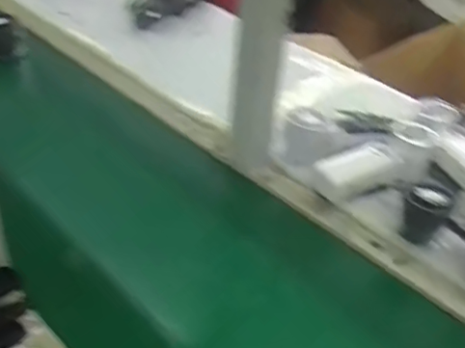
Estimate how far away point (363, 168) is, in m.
0.640
